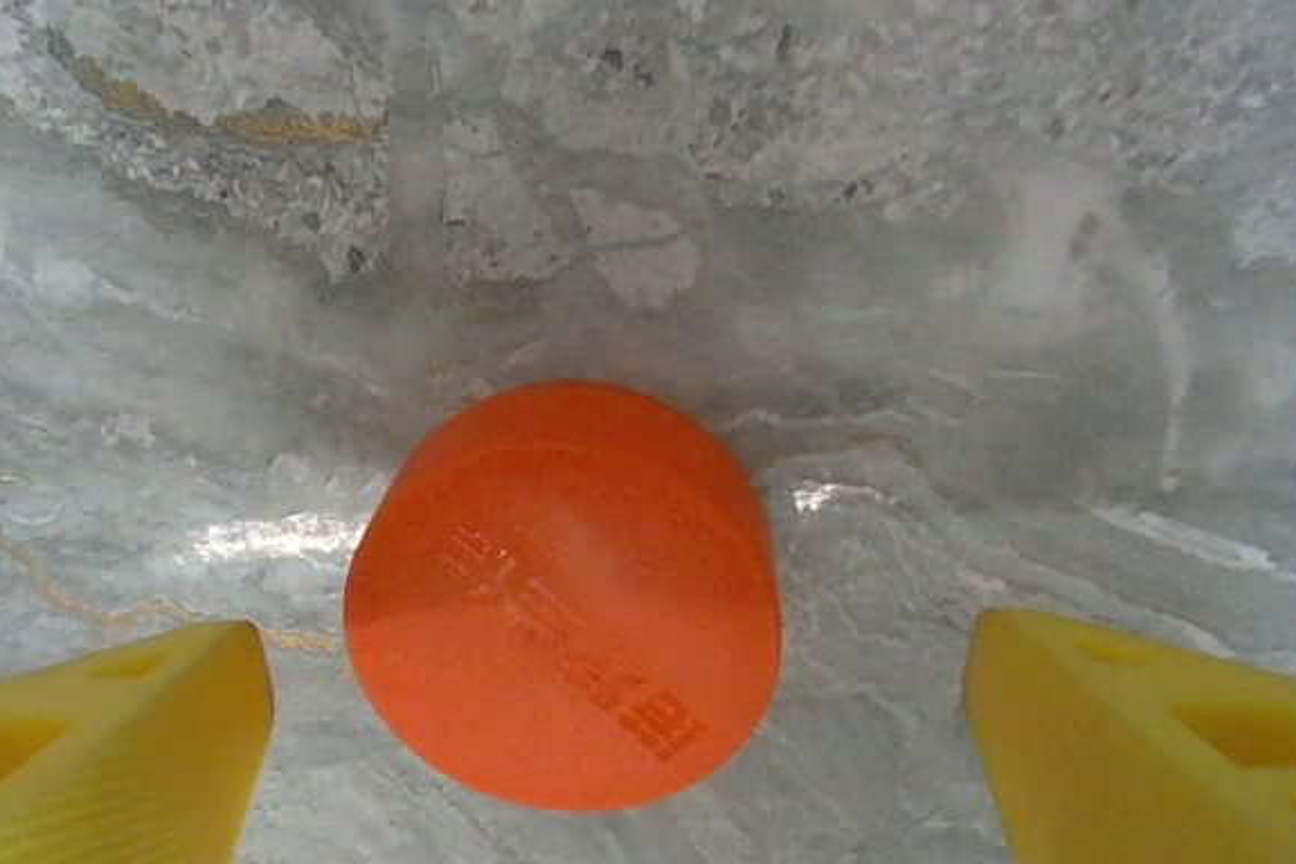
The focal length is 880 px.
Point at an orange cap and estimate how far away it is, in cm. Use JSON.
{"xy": [563, 604], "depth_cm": 9.7}
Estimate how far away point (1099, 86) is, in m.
0.09
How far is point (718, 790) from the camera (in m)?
0.13
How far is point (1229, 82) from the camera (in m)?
0.09
